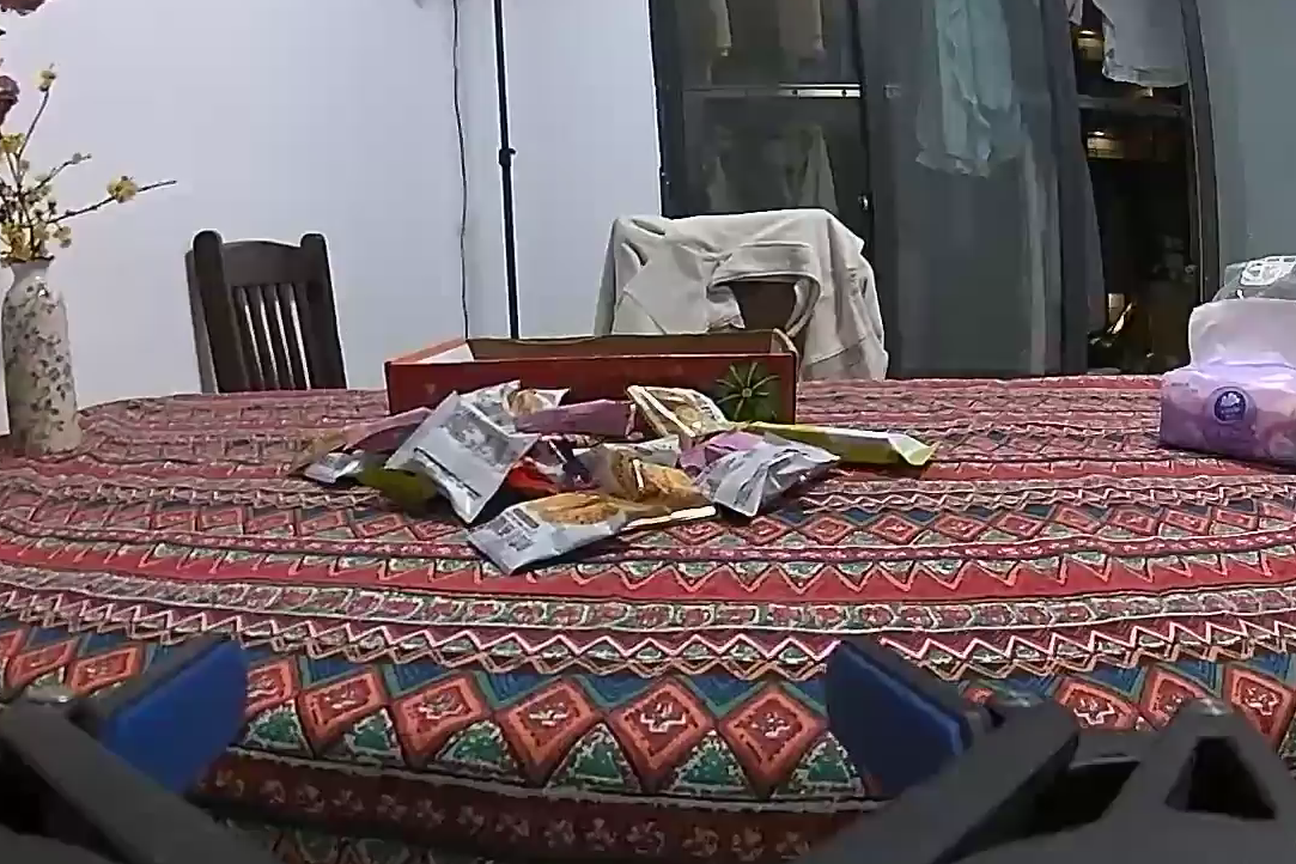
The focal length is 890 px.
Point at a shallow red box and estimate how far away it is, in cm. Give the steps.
Position in the image: (592, 367)
Endpoints: (385, 369), (798, 376)
Span in the image = √((798 − 385)² + (376 − 369)²) = 413 px
True span ≈ 33.0 cm
Depth = focal length × true span ÷ span in the image = 890 × 33.0 ÷ 413 = 71.1 cm
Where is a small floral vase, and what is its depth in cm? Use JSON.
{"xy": [42, 365], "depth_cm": 76.7}
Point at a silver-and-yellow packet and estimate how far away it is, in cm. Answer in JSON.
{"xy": [563, 527], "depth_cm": 43.8}
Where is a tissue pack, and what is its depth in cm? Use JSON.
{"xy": [1245, 407], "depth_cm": 50.2}
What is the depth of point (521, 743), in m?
0.268
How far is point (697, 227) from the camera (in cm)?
163.8
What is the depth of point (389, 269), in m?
1.914
